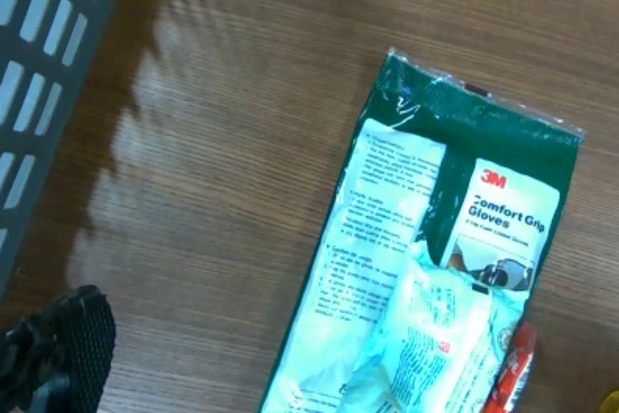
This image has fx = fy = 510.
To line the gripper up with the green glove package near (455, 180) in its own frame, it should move 1.8in right and 3.3in down.
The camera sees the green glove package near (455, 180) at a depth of 11.8in.
